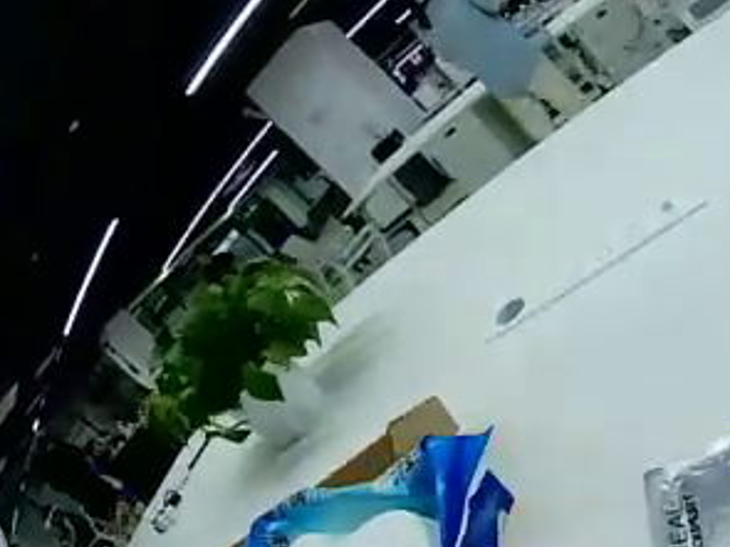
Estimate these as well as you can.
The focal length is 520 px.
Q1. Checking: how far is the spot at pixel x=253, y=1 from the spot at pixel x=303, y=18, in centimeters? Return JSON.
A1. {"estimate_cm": 163.6}

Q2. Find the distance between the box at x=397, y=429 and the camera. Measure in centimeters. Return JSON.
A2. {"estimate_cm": 35.5}

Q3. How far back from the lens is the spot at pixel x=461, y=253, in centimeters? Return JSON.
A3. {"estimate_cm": 87.9}

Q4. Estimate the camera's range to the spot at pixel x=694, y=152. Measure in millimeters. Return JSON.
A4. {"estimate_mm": 500}

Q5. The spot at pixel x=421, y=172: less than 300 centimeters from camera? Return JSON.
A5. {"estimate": false}

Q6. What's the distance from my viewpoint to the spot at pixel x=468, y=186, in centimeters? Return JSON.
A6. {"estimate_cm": 333.9}

